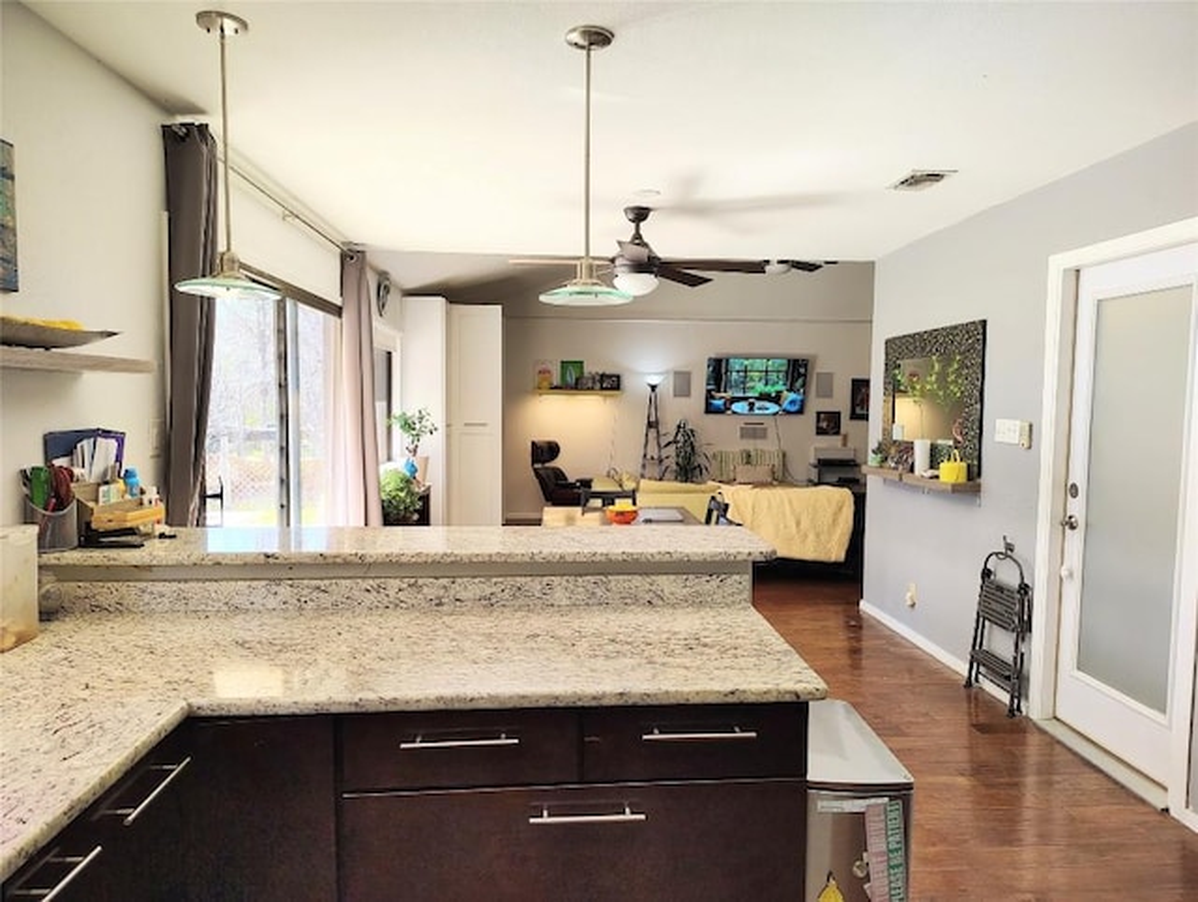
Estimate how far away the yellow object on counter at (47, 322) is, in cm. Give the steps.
Endpoints: (0, 318), (83, 326)
Physical size: about 19.1 cm
Size in pixels = sqrt((83 - 0)^2 + (326 - 318)^2) = 83 px
Focal length: about 750 px
Distance = focal length * physical size / size in pixels = 750 * 19.1 / 83 = 172.6 cm
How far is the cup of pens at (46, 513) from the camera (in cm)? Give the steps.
Endpoints: (44, 465), (54, 551)
Physical size: about 21.5 cm
Size in pixels = sqrt((54 - 44)^2 + (551 - 465)^2) = 87 px
Distance = focal length * physical size / size in pixels = 750 * 21.5 / 87 = 185.3 cm
